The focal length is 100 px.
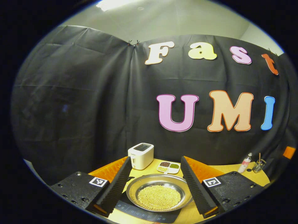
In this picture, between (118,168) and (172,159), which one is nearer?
(118,168)

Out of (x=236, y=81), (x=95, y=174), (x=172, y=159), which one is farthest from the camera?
(x=172, y=159)

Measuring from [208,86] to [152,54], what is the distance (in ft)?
1.817

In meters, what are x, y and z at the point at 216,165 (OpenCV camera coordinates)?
(0.501, 0.461, 0.516)

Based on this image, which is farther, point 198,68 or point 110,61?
point 110,61

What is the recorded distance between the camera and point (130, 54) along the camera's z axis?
0.832 m

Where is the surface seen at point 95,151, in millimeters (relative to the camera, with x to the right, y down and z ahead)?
(-403, 324, 605)

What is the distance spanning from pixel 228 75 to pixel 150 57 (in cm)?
63.7

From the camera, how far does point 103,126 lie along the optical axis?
0.687m

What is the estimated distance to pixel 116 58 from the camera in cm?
72.7

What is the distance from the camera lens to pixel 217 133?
0.529 meters

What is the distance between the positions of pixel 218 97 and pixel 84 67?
3.031 feet

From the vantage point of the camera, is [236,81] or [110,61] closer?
[236,81]

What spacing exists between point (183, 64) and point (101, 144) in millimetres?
912

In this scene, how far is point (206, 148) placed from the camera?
1.839 ft

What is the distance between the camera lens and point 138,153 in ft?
1.795

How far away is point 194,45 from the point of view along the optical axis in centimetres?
57.1

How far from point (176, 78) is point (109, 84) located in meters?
0.518

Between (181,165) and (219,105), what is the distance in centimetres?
55.9

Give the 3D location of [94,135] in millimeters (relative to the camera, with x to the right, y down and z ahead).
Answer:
(-392, 180, 603)

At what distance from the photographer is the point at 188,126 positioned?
0.619 meters

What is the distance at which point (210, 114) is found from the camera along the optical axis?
1.822 ft

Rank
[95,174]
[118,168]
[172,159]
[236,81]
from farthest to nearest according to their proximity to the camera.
1. [172,159]
2. [236,81]
3. [118,168]
4. [95,174]
